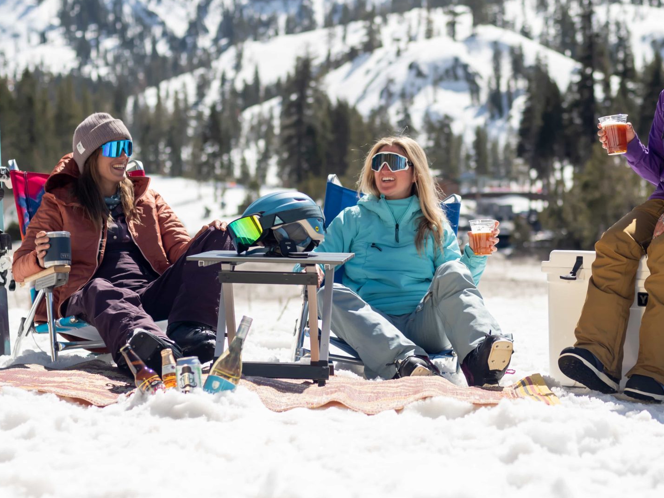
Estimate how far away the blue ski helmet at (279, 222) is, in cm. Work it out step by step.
Endpoints: (244, 214), (323, 214)
Real size ≈ 31.1 cm
Apparent size = 323 - 244 = 79 px
Focal length ≈ 820 px
Depth = focal length · real size / apparent size = 820 · 31.1 / 79 = 322.8 cm
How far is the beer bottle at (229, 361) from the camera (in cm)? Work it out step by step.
Endpoints: (250, 316), (211, 393)
Real size ≈ 31.1 cm
Apparent size = √((250 - 211)² + (393 - 316)²) = 86 px
Depth = focal length · real size / apparent size = 820 · 31.1 / 86 = 296.5 cm
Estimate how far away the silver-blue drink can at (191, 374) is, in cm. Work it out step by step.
Endpoints: (189, 356), (189, 391)
Real size ≈ 12.8 cm
Apparent size = 391 - 356 = 35 px
Depth = focal length · real size / apparent size = 820 · 12.8 / 35 = 299.9 cm
